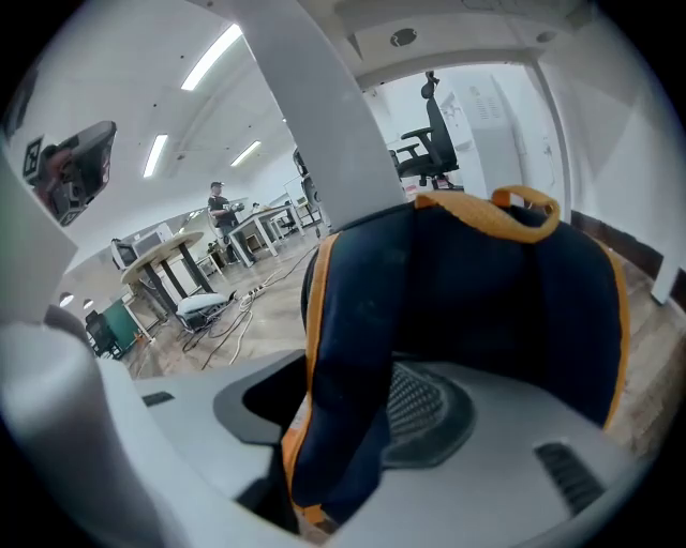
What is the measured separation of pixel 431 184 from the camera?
1.313m

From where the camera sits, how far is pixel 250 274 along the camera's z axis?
2058mm

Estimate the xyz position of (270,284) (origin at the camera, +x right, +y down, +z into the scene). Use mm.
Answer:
(-584, 91, 1233)

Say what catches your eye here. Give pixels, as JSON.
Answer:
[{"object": "padded navy shoulder strap", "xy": [343, 365]}, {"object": "orange top handle", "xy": [525, 204]}]

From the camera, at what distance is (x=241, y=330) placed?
727 millimetres

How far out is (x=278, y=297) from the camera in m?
0.935

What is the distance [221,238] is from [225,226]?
31.2 cm

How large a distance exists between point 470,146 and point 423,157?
40.5 cm

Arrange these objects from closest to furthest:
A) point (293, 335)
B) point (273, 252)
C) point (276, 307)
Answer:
point (293, 335) → point (276, 307) → point (273, 252)

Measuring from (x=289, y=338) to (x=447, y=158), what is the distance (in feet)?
5.084

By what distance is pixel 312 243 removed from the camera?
6.753 feet

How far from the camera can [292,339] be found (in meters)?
0.529

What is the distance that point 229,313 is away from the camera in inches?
39.88

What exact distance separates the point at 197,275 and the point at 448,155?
255.2cm

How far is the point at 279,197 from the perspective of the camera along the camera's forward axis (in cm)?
511.0

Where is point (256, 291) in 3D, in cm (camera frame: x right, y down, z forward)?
(-62.4, 13.6, 108.0)

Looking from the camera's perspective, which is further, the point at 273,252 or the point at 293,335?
the point at 273,252
